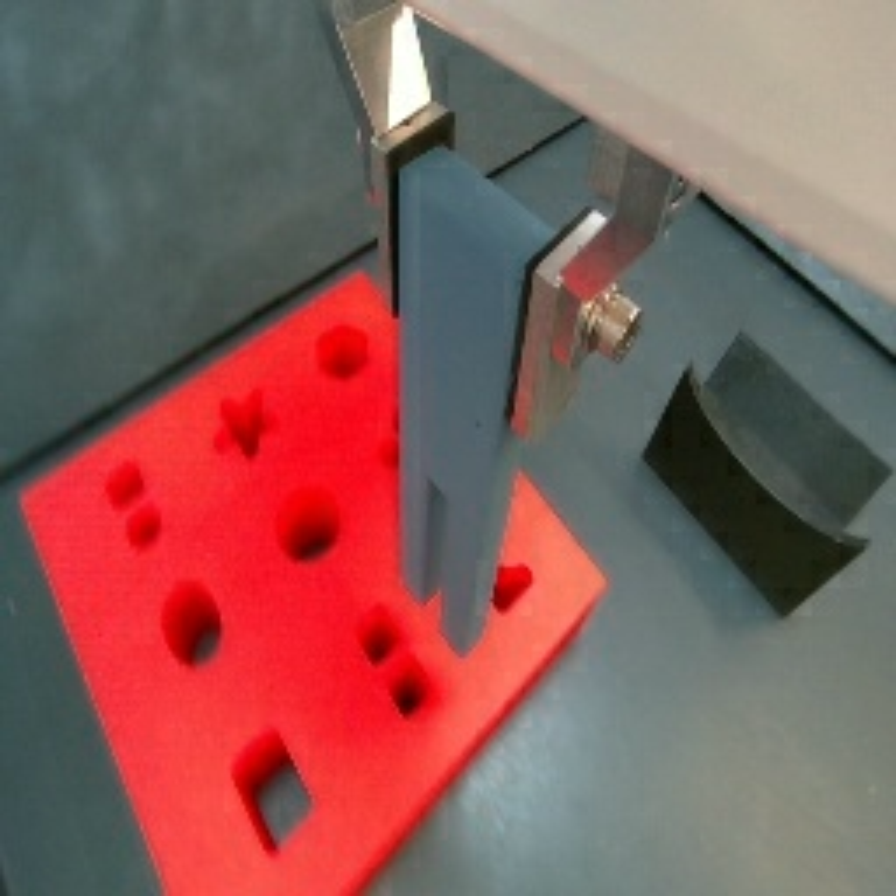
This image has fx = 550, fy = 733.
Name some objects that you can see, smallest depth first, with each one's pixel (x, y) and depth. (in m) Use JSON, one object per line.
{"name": "red foam board", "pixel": [278, 712], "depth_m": 0.254}
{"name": "black curved block", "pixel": [761, 463], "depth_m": 0.390}

